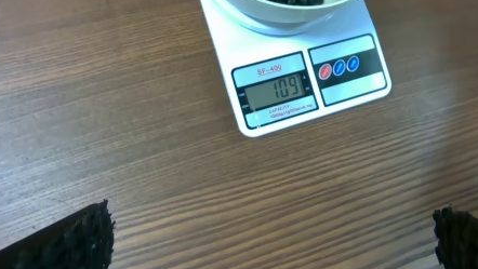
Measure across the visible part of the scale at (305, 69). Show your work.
Physical span ≈ 15.1 cm
Edge pixels: (216, 52), (366, 7)
Span in the image = √((366 − 216)² + (52 − 7)²) = 157 px
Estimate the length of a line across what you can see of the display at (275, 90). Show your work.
Physical span ≈ 5.0 cm
Edge pixels: (248, 99), (301, 83)
Span in the image = √((301 − 248)² + (99 − 83)²) = 55 px
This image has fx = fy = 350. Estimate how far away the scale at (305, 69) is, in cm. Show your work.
Distance = focal length × physical span / span in the image = 350 × 15.1 / 157 = 33.7 cm
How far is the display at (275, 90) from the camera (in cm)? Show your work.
Distance = focal length × physical span / span in the image = 350 × 5.0 / 55 = 31.8 cm
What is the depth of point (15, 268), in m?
0.062
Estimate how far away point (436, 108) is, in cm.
35.9
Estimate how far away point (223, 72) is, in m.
0.305
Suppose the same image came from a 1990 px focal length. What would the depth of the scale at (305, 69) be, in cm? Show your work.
Distance = focal length × physical span / span in the image = 1990 × 15.1 / 157 = 191.4 cm
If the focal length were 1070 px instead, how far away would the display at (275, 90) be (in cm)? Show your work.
Distance = focal length × physical span / span in the image = 1070 × 5.0 / 55 = 97.3 cm
